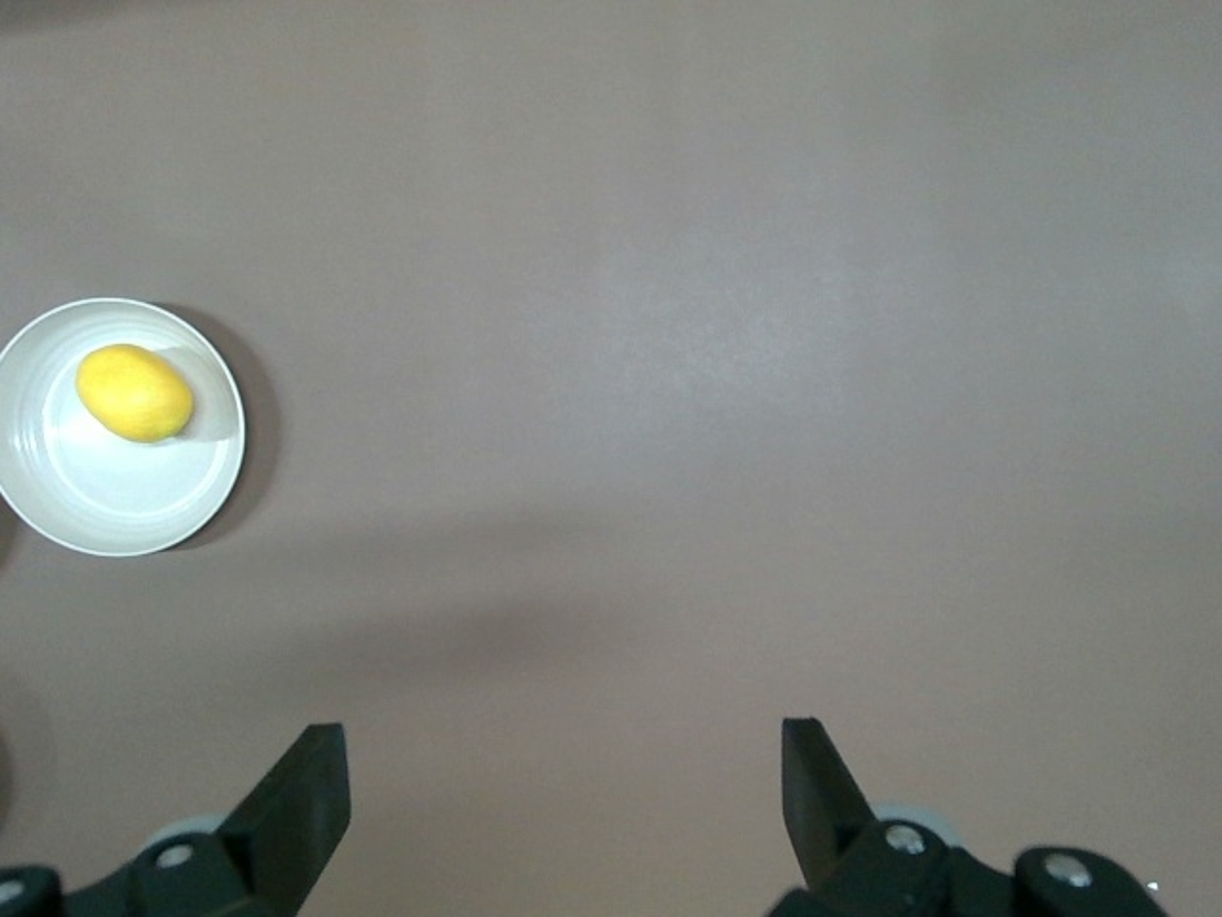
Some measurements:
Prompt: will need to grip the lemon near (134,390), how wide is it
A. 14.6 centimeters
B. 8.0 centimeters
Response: B.

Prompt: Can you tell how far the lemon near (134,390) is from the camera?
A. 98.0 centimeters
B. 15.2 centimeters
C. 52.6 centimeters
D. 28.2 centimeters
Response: C.

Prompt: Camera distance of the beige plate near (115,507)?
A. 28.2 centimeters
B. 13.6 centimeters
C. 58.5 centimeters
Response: C.

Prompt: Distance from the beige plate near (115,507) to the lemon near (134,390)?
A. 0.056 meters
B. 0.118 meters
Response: B.

